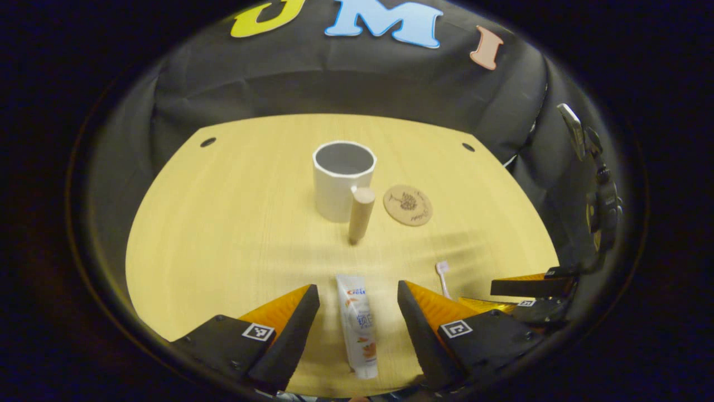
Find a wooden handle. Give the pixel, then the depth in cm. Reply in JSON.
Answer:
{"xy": [360, 214], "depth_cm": 17.9}

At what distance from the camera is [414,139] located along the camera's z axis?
0.466 m

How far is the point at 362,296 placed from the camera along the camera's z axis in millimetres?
173

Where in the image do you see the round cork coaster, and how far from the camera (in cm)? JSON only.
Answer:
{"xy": [408, 205], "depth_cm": 29.2}

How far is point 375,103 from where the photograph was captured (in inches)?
20.11

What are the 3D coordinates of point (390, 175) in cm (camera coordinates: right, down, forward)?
(6.4, -7.3, 34.0)

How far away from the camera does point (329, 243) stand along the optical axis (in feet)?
0.757

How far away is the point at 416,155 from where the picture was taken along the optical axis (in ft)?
1.328

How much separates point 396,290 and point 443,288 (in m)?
0.071

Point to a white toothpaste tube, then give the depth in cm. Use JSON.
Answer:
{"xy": [358, 324], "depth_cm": 15.3}

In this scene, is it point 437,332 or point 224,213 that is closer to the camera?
point 437,332

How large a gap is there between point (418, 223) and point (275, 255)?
218mm

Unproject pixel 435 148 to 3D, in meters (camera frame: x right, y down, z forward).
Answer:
(0.222, -0.192, 0.452)

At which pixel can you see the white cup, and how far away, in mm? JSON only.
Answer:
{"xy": [341, 180], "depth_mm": 184}

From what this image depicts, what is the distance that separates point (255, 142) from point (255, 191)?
0.625 ft

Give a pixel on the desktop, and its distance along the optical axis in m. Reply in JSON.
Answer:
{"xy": [223, 223], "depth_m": 0.217}

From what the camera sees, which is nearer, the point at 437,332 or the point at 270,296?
the point at 437,332

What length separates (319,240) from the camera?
0.757ft

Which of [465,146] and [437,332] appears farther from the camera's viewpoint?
[465,146]

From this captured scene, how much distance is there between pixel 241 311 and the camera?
14.6 centimetres

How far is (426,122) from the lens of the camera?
0.574m

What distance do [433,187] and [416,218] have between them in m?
0.103
